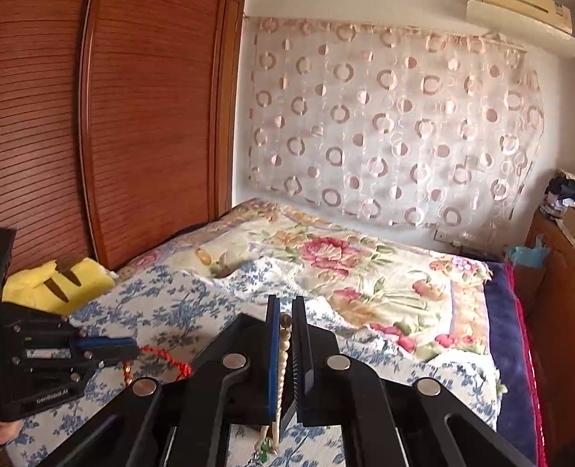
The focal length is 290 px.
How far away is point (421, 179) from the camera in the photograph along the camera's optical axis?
1.891 metres

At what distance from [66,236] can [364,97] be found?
6.423 feet

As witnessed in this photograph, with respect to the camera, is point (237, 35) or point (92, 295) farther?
point (237, 35)

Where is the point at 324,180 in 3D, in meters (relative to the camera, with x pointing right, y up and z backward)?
(0.291, 0.415, -2.209)

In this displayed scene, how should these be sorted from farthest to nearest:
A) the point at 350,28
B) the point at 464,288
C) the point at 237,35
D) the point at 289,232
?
the point at 237,35 → the point at 350,28 → the point at 289,232 → the point at 464,288

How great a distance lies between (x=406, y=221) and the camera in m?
2.049

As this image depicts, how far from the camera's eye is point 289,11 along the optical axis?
1804mm

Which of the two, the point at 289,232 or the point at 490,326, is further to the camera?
the point at 289,232

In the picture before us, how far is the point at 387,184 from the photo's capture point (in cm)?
201.6

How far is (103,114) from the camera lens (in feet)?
2.552

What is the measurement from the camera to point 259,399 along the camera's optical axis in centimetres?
7.0

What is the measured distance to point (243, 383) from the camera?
7.5 cm

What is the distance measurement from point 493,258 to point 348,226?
117.0cm

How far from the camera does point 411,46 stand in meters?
1.560

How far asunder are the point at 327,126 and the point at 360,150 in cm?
30.3

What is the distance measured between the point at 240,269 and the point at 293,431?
0.728m

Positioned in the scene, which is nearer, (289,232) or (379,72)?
(289,232)

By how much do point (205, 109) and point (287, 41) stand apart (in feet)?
3.880

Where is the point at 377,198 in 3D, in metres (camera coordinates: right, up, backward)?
(0.675, 0.260, -2.087)

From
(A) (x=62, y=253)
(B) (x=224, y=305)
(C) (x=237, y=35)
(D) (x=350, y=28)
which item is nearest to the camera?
(B) (x=224, y=305)

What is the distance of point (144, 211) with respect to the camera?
108.7 cm

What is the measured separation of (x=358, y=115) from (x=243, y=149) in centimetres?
103.2

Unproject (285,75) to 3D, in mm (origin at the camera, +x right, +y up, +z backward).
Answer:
(-13, 1238, -2019)
